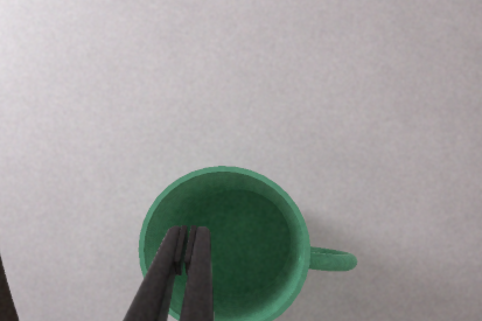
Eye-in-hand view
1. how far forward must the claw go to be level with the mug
Approximately 15.5 cm
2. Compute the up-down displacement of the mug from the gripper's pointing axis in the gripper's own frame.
12.2 cm down
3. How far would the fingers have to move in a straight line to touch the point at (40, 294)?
Approximately 28.4 cm
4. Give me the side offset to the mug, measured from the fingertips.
1.5 cm right
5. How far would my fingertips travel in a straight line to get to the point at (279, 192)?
Approximately 9.6 cm
